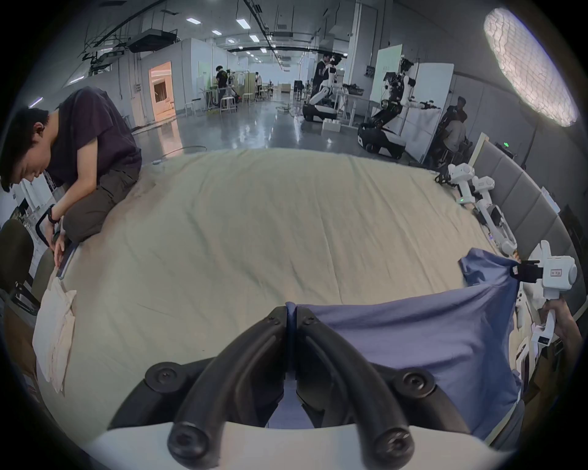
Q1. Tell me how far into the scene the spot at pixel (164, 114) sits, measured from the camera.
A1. roughly 399.0 cm

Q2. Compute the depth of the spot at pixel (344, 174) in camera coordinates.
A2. roughly 54.4 cm

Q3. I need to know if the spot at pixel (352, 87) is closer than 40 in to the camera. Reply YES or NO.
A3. NO

